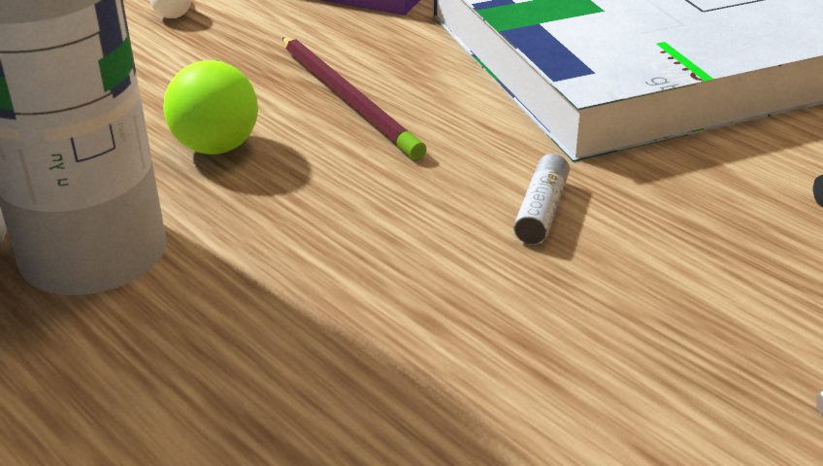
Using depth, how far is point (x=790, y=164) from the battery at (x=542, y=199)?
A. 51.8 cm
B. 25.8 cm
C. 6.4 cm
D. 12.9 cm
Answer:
D. 12.9 cm
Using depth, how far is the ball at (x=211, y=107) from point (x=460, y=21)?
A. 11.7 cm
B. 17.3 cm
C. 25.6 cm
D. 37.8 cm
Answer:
B. 17.3 cm
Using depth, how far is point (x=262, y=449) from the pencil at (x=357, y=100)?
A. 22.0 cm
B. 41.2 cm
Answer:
A. 22.0 cm
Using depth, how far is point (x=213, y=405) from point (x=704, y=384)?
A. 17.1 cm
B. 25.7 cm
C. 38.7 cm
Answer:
A. 17.1 cm
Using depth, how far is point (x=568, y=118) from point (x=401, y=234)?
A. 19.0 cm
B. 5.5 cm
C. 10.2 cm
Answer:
C. 10.2 cm
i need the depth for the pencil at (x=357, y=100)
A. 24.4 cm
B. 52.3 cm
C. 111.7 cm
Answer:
B. 52.3 cm
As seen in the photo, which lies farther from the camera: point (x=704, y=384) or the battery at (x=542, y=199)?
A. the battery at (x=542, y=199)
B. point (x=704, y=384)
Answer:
A. the battery at (x=542, y=199)
